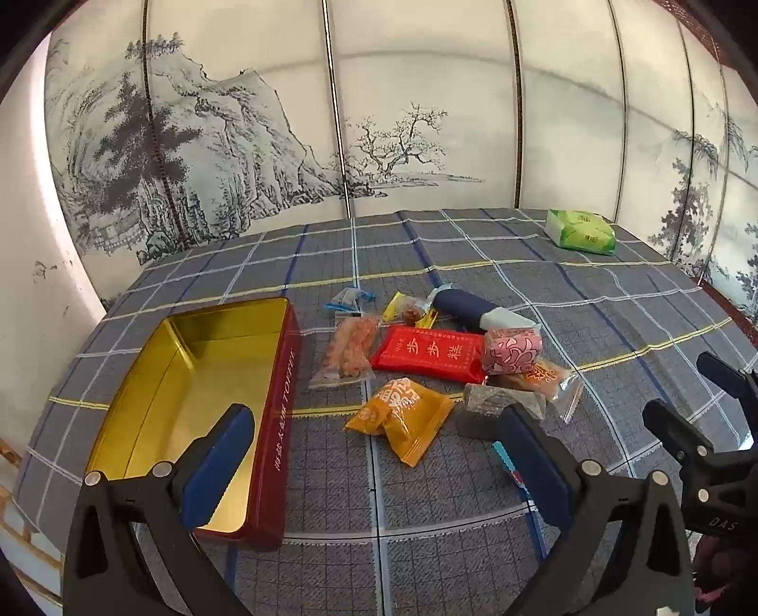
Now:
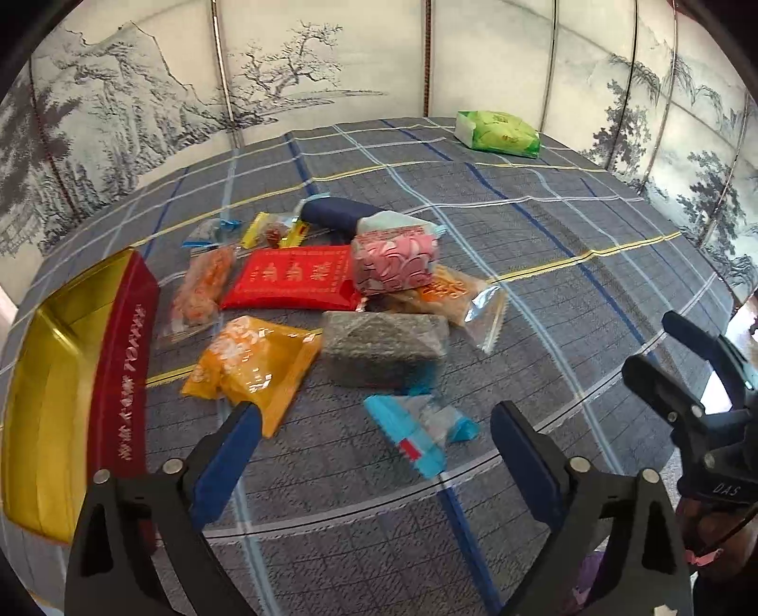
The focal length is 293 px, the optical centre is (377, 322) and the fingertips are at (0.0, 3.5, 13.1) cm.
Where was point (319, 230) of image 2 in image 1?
[444, 315]
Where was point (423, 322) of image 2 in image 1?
[530, 397]
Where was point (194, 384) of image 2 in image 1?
[359, 421]
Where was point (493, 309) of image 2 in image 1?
[573, 392]
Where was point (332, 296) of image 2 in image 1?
[464, 372]
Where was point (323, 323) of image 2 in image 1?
[461, 390]
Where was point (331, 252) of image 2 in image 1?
[462, 338]
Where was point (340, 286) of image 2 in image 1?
[470, 365]
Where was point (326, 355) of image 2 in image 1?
[467, 413]
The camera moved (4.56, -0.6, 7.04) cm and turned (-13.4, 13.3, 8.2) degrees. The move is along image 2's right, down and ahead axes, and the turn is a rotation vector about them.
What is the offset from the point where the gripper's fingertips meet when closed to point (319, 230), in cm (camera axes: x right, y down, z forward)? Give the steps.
Same point in image 1: (444, 315)
Lens distortion: too large to triangulate
Estimated depth ≈ 25.0 cm
Right of the camera ≈ -5.2 cm
Down from the camera ≈ -8.2 cm
Offset = (right, down, depth) − fingertips = (-5.2, -8.2, 25.0) − (0.0, 3.5, 13.1) = (-5.2, -11.7, 11.9) cm
Is that point where the fingertips would close? no
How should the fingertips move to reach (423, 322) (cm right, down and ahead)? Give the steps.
Same point in image 1: (530, 397)
Lens distortion: too large to triangulate
Estimated depth ≈ 14.1 cm
Right of the camera = (x − centre x) × depth ÷ focal length = (423 − 377) × 14.1 ÷ 293 = 2.2 cm
Down from the camera = (y − centre y) × depth ÷ focal length = (322 − 322) × 14.1 ÷ 293 = 0.0 cm
Offset = (right, down, depth) − fingertips = (2.2, 0.0, 14.1) − (0.0, 3.5, 13.1) = (2.2, -3.5, 1.0) cm
Is that point where the fingertips would close? no
